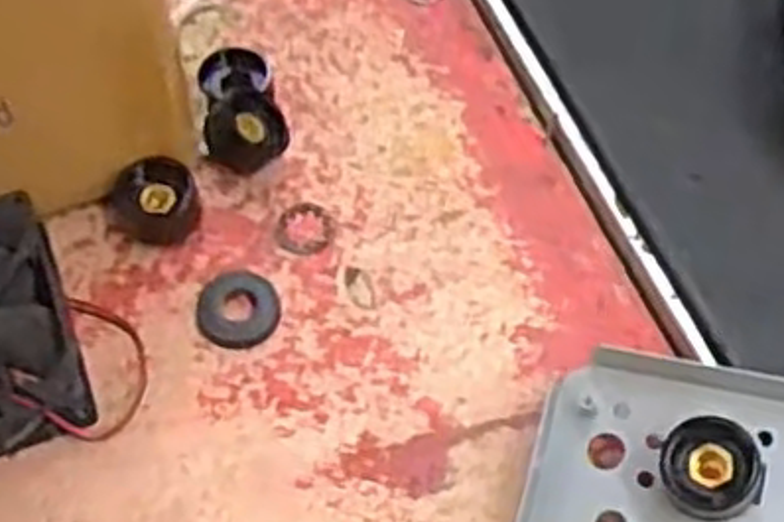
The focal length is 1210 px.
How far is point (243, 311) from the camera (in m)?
0.45
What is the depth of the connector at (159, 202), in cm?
46.4
